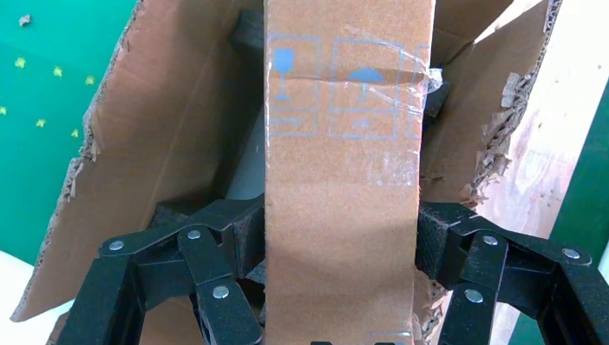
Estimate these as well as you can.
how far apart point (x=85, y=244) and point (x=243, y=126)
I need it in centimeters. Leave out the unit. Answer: 32.6
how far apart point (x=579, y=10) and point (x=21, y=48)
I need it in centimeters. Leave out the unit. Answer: 120.5
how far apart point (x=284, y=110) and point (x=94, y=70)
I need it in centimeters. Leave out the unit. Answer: 53.2
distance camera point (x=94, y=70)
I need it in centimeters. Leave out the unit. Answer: 54.4
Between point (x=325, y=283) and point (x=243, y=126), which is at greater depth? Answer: point (x=243, y=126)
